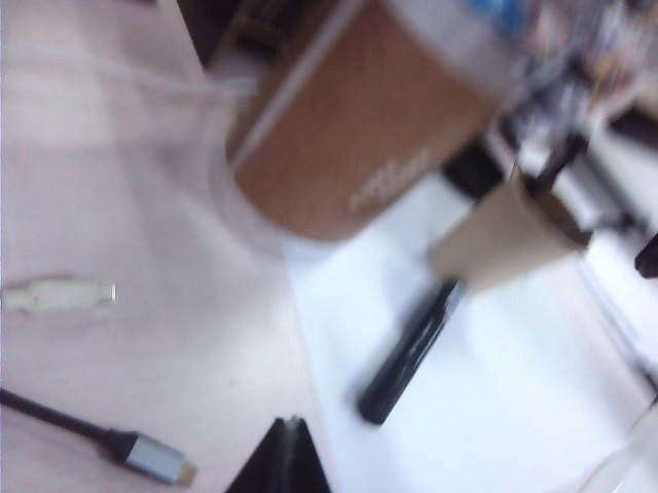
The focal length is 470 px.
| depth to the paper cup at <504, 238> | 309mm. |
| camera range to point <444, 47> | 173mm. |
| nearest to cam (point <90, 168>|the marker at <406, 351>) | Point <90, 168>. |
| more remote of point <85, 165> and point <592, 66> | Point <592, 66>. |
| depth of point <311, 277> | 278mm. |
